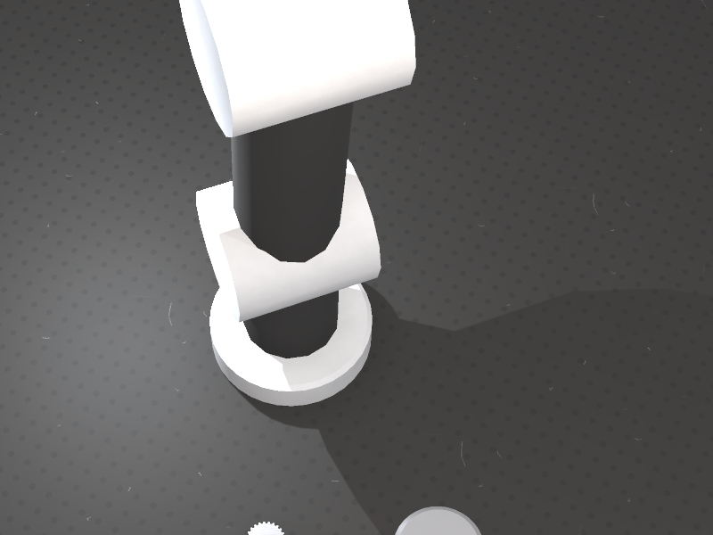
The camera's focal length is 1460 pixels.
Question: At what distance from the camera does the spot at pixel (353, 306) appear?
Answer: 1.24m.

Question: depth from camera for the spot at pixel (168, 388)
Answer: 1.24m.

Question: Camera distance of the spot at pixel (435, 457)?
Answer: 1.21m.

